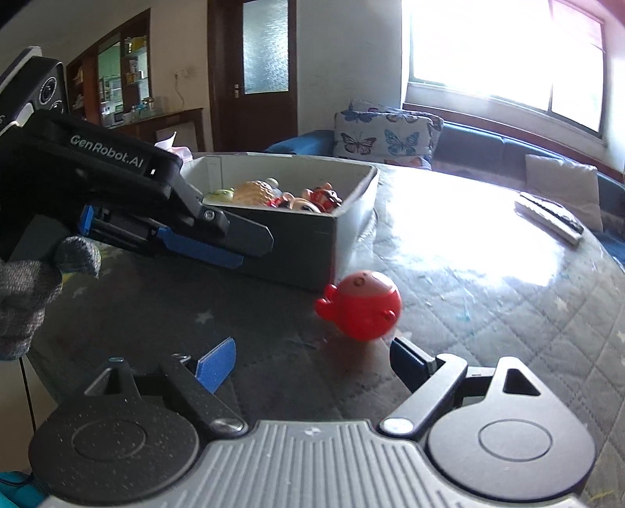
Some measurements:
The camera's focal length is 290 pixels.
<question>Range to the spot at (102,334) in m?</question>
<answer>The depth is 0.200 m.</answer>
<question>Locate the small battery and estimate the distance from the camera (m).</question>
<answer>This photo doesn't show any small battery.</answer>
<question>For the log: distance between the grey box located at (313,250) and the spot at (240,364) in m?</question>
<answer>My estimate is 0.102 m.</answer>
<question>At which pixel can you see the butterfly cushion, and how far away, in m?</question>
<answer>(383,137), 1.519 m</answer>
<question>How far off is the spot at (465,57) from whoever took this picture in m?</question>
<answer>Its depth is about 1.748 m.</answer>
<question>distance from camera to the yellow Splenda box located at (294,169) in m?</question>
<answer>I can't tell, because I don't see any yellow Splenda box.</answer>
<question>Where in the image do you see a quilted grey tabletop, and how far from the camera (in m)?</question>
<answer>(469,297), 0.241 m</answer>
